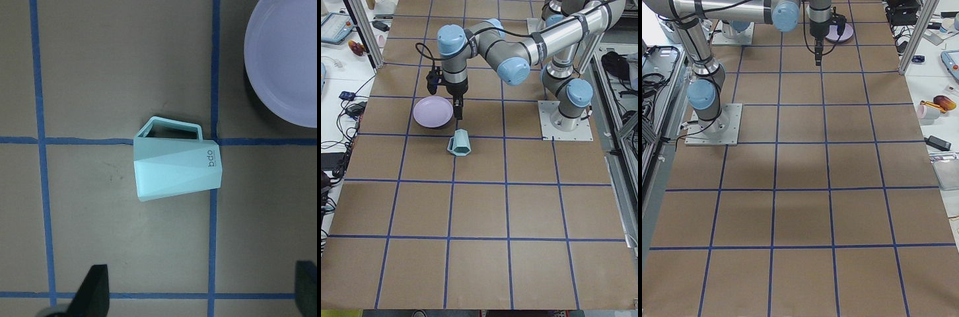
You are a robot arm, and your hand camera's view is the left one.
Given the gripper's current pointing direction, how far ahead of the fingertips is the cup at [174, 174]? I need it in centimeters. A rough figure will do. I'd say 21cm.
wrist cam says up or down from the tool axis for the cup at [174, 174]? It has to go up to point at the cup at [174, 174].
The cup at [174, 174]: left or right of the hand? Left.
